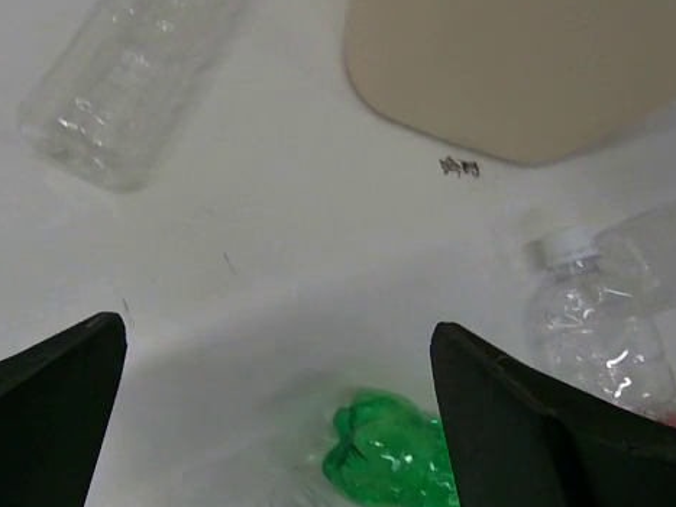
In camera coordinates, pixel (x=284, y=371) has a depth of 326 mm.
From where the picture was taken, pixel (x=157, y=417) is about 299 mm away.
The Euclidean distance from pixel (x=513, y=373) to pixel (x=194, y=107) measures 294 mm.
Measured from the camera, pixel (x=165, y=25) is 357 mm away.
From the lens, pixel (x=573, y=433) is about 77 mm away.
Pixel (x=316, y=326) is at a depth of 338 mm.
Between pixel (x=513, y=373) and pixel (x=194, y=107), the lens is nearest to pixel (x=513, y=373).
